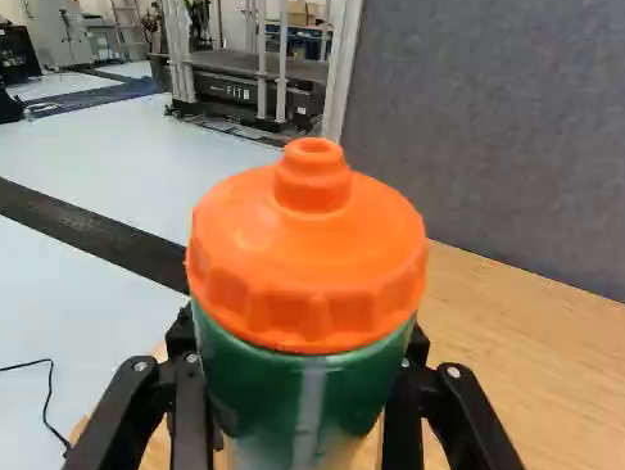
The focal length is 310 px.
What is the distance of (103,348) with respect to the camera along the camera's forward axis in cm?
113.0

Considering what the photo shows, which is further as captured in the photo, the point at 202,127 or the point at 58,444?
the point at 202,127

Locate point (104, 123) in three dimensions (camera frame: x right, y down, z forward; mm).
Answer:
(-2173, -1159, 3038)

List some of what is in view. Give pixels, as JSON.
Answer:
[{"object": "orange lid", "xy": [311, 263]}, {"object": "green bottle", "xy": [308, 403]}]

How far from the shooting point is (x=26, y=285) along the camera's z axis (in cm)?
132.3

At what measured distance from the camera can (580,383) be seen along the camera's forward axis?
0.44 m

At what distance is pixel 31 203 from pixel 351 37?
7.313ft

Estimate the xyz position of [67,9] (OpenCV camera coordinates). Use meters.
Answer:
(-3.666, -3.373, 4.225)

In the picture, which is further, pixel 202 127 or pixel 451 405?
pixel 202 127

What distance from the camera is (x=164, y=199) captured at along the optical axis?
199.1 centimetres

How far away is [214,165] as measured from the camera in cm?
248.1

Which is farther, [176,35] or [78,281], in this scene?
[176,35]

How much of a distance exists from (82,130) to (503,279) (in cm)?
362.7

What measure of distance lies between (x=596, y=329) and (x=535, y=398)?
215mm

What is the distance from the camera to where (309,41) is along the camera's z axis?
4.82 m

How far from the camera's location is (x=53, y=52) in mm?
4332

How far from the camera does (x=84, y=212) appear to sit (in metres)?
1.79

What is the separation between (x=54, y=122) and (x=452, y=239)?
389.9 cm
